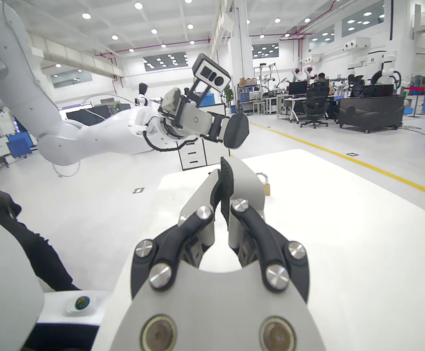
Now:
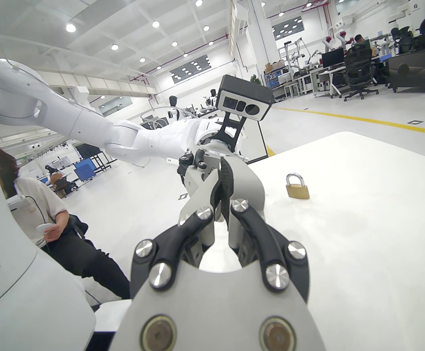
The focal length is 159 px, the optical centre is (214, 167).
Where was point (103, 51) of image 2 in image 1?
[71, 16]
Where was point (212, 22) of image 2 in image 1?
[198, 23]
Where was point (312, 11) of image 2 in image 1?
[288, 41]
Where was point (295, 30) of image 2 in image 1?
[271, 54]
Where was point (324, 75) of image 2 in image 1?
[288, 101]
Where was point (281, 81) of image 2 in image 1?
[251, 97]
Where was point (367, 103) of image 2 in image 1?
[317, 133]
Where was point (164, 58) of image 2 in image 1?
[140, 42]
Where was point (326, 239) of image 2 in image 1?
[284, 227]
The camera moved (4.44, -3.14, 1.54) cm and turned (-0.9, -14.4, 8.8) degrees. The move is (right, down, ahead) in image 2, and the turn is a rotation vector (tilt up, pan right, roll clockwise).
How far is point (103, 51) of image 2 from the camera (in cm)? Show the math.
Same point in image 1: (71, 16)
Lens distortion: too large to triangulate
Depth by eye ≈ 463.5 cm
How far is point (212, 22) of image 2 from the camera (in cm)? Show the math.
Same point in image 1: (198, 23)
Lens distortion: too large to triangulate
Depth by eye ≈ 535.6 cm
